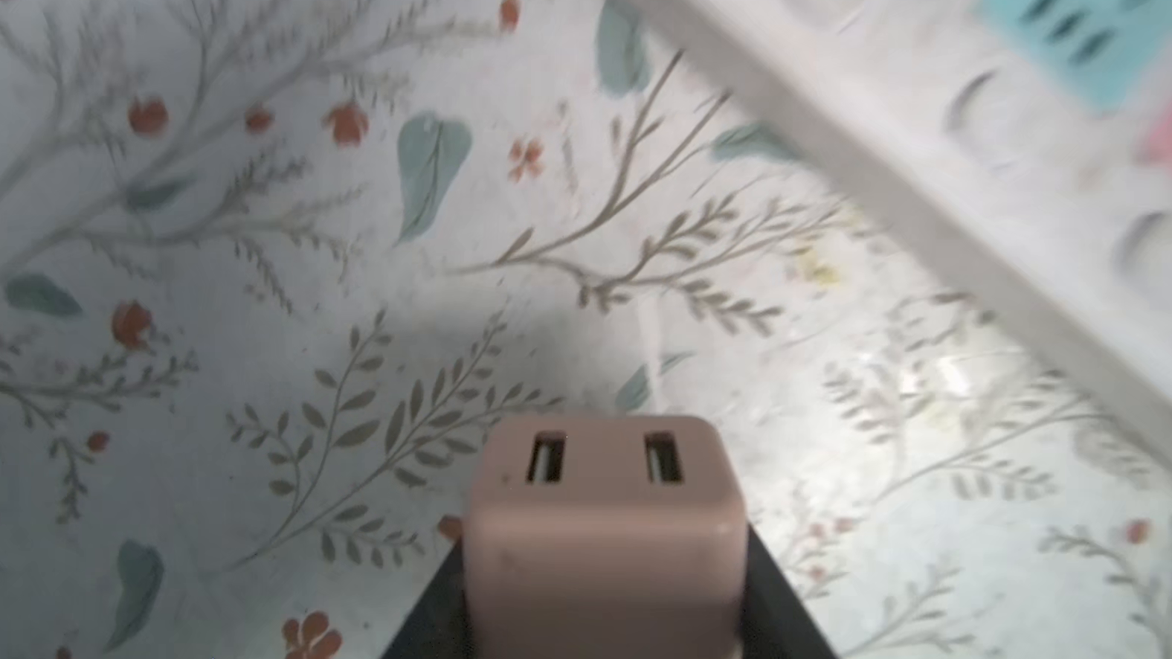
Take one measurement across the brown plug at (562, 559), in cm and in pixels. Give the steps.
True size ≈ 3.9 cm
Endpoints: (463, 559), (746, 559)
Size in pixels = 746 - 463 = 283 px
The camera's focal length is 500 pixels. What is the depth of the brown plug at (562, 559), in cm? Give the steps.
Distance = focal length * true size / size in pixels = 500 * 3.9 / 283 = 6.9 cm
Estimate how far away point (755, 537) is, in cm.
8.5
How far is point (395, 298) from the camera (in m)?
0.13
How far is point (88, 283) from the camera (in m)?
0.14
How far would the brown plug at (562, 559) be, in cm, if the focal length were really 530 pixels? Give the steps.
Distance = focal length * true size / size in pixels = 530 * 3.9 / 283 = 7.3 cm
